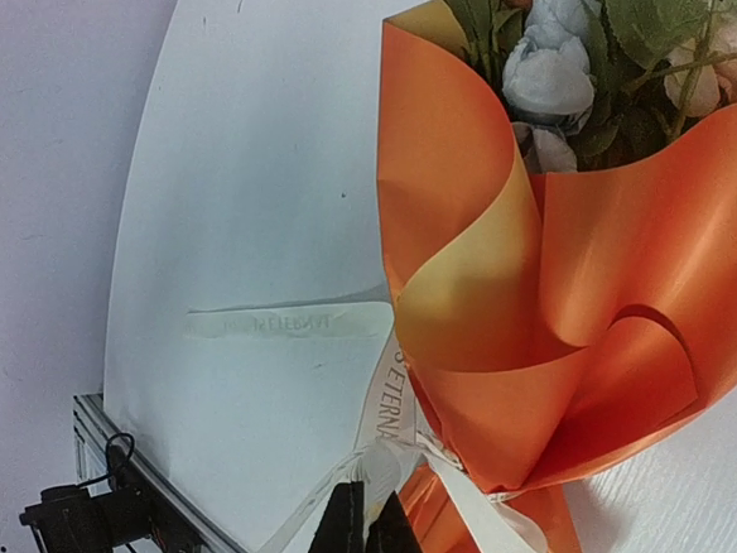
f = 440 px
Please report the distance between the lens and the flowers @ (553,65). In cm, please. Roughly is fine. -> 13 centimetres.
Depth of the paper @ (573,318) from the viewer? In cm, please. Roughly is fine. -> 12 centimetres.
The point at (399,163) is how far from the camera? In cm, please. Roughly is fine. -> 18 centimetres.
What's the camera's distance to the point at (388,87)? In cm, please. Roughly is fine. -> 18 centimetres.
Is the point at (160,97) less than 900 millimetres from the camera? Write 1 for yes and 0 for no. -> 1
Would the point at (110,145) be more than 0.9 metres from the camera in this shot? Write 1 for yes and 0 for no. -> 0
